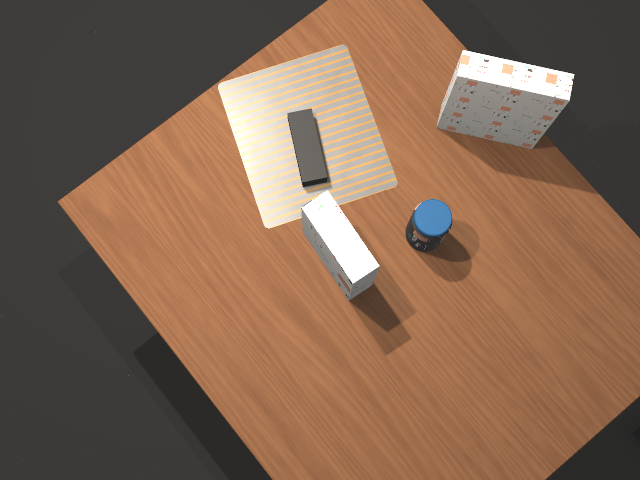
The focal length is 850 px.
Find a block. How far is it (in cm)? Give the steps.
Location: (307, 147)
Endpoints: (299, 111), (315, 184)
Size in the image = √((315 - 299)² + (184 - 111)²) = 75 px
True size ≈ 16.3 cm
Distance from the camera = focal length · true size / size in the image = 850 · 16.3 / 75 = 184.7 cm
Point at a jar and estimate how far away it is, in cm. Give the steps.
Location: (428, 225)
Endpoints: (411, 216), (446, 234)
Size in the image = √((446 - 411)² + (234 - 216)²) = 39 px
True size ≈ 7.7 cm
Distance from the camera = focal length · true size / size in the image = 850 · 7.7 / 39 = 167.8 cm
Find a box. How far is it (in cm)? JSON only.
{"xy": [338, 245], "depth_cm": 156.2}
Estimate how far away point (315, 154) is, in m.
1.787
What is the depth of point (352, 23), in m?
1.892
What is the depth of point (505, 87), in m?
1.566
